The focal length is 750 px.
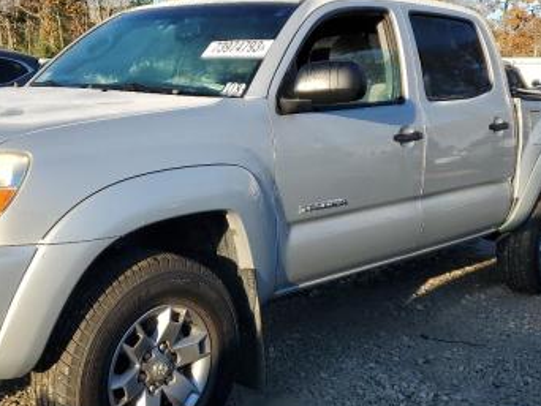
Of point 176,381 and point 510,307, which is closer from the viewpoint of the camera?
point 176,381

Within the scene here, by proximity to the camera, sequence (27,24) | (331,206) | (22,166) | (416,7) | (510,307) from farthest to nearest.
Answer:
(27,24) > (510,307) > (416,7) > (331,206) > (22,166)

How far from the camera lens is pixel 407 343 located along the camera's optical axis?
4.42 metres

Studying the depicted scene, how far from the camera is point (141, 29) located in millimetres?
3980

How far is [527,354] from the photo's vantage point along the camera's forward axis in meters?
4.33

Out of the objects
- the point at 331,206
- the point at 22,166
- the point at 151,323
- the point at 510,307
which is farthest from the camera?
the point at 510,307

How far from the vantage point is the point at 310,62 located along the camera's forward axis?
3448 mm

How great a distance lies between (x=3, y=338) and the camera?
238cm

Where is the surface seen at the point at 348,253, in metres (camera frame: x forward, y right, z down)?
(3.63, 0.37, 0.24)

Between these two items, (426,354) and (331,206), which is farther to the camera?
(426,354)

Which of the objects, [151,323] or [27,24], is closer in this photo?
[151,323]

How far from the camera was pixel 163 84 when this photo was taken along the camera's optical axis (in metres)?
3.43

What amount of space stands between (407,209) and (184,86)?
1365 mm

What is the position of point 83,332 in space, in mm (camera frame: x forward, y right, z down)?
(2585, -660, 457)

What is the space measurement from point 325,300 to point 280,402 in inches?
63.0

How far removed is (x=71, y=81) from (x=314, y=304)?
7.35ft

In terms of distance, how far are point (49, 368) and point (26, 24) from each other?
1343 inches

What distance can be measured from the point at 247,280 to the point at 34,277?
100 cm

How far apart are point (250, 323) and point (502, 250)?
2.65 meters

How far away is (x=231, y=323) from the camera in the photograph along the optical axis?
10.0ft

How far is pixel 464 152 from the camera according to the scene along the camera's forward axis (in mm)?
4293

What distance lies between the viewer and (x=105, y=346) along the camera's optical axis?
2628 mm

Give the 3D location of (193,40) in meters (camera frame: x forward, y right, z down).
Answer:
(3.66, -0.38, -0.80)
